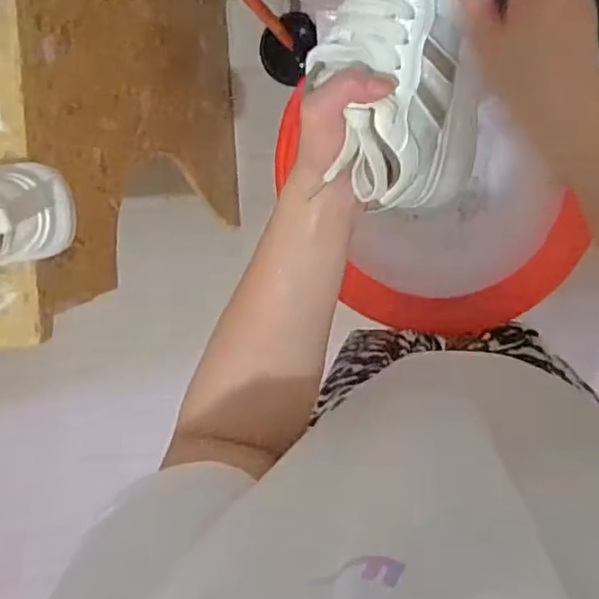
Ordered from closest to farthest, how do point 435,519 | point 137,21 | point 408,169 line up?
point 435,519
point 408,169
point 137,21

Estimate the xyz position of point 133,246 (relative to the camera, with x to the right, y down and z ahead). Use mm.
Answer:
(-428, -166, 1728)

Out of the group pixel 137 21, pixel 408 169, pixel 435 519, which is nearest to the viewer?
pixel 435 519

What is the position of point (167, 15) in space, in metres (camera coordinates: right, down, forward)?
(-0.224, -0.501, 1.030)

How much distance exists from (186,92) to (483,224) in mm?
618

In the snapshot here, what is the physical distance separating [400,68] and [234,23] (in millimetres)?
1167

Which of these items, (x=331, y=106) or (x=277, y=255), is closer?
(x=331, y=106)

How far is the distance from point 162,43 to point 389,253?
534 millimetres

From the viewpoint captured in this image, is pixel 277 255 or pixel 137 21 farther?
pixel 137 21

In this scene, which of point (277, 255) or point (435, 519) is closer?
point (435, 519)

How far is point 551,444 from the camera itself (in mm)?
366

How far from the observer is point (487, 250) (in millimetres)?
900

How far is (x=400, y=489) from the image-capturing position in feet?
1.08

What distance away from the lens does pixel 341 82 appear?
1.066 feet

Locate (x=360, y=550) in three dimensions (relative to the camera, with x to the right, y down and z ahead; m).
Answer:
(0.032, 0.110, 0.301)

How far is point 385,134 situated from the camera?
1.148ft

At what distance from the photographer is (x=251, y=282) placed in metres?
0.42

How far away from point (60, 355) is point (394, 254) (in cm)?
105.9

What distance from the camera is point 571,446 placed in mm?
361

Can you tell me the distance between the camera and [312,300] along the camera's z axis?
424 millimetres

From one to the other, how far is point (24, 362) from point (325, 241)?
4.748 feet

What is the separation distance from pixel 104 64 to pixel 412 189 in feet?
1.98

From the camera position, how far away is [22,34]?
2.055 ft
